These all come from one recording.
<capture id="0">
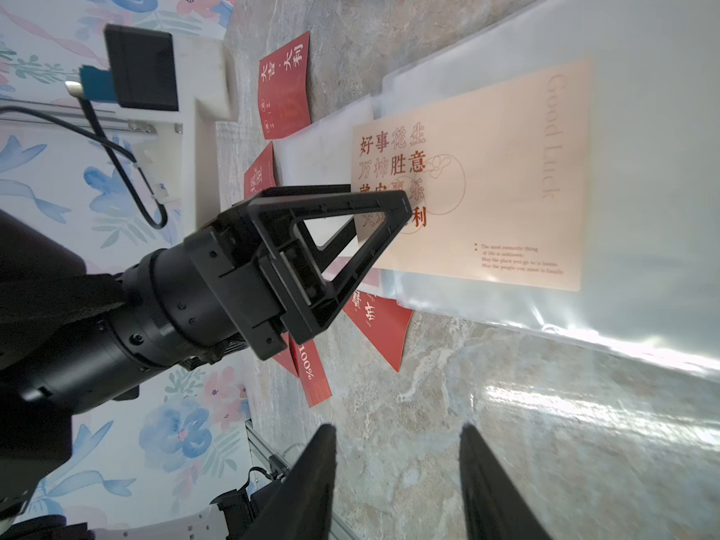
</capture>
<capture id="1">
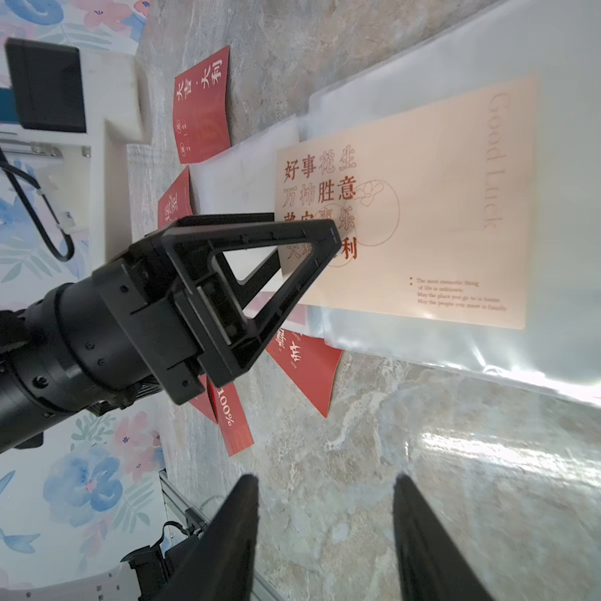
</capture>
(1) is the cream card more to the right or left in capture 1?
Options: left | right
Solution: right
